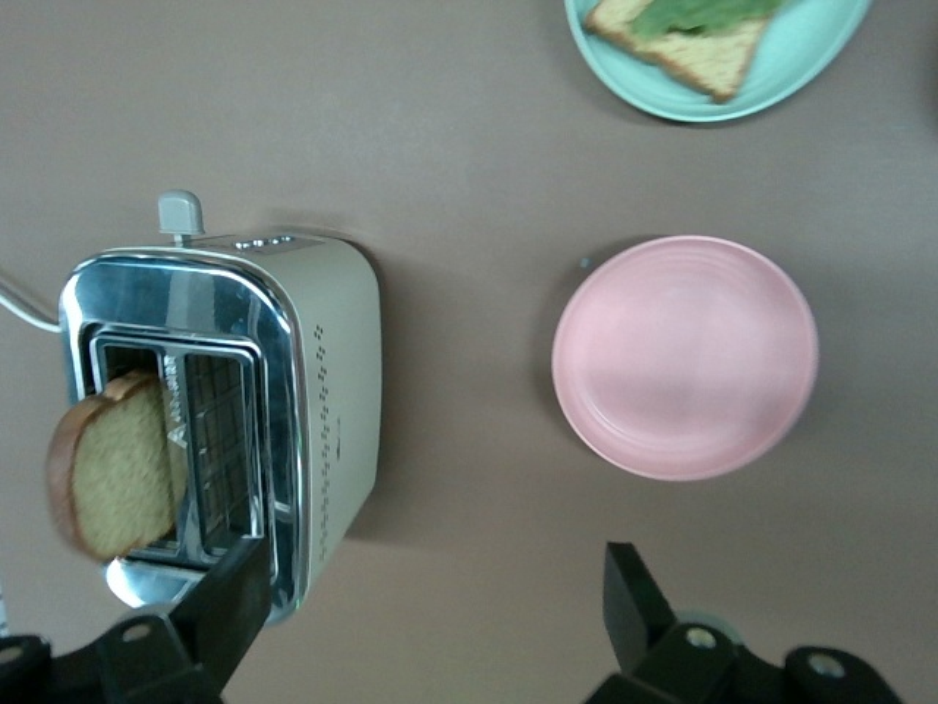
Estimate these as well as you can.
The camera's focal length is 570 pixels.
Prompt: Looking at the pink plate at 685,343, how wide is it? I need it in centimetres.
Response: around 20.2 cm

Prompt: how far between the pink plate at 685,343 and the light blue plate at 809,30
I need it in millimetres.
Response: around 231 mm

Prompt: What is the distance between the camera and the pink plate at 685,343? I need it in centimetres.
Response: around 46.0 cm

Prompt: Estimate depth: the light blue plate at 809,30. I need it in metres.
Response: around 0.380 m

